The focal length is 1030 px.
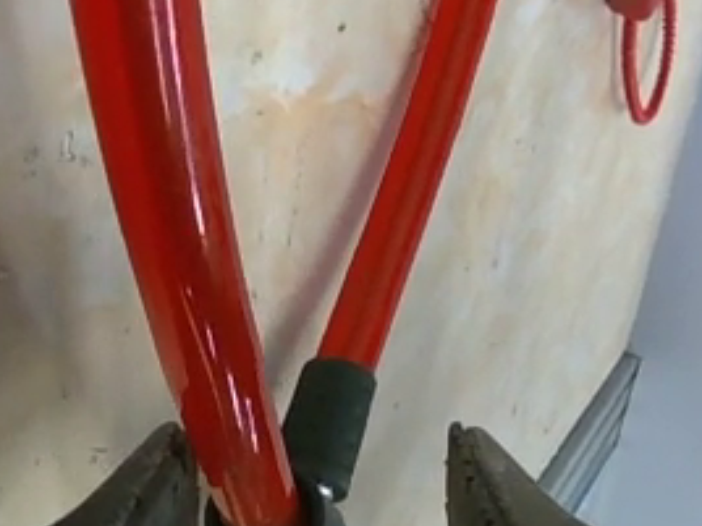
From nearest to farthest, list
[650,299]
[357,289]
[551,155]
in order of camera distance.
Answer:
[357,289]
[551,155]
[650,299]

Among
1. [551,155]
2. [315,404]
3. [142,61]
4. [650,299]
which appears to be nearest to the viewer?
[142,61]

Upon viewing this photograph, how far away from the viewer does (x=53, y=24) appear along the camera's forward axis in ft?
0.42

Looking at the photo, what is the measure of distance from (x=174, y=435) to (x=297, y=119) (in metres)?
0.07

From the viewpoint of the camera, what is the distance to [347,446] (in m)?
0.19

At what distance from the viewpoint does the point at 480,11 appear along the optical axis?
22.8 centimetres

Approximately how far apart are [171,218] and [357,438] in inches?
3.65

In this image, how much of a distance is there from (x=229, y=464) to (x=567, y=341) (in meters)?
0.39

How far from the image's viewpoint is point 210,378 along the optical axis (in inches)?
4.89

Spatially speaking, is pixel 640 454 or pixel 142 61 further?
pixel 640 454

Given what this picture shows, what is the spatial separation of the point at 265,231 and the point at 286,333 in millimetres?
30

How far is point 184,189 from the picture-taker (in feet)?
0.36

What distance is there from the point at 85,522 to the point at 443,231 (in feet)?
0.64

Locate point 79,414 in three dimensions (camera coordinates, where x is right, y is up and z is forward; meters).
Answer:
(-0.042, -0.024, 0.156)

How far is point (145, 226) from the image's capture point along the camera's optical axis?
0.365 feet

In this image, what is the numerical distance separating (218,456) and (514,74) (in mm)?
199

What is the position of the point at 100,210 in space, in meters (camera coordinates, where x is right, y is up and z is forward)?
(-0.036, 0.007, 0.147)

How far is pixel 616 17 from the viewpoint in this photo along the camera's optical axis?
1.293 ft

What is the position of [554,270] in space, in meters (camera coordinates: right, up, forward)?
(0.085, -0.004, 0.432)

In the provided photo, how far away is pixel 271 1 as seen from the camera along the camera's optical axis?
173 mm

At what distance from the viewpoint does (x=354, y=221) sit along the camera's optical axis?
0.23 meters

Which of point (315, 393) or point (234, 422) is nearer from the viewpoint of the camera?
point (234, 422)

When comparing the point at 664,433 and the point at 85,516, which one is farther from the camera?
the point at 664,433
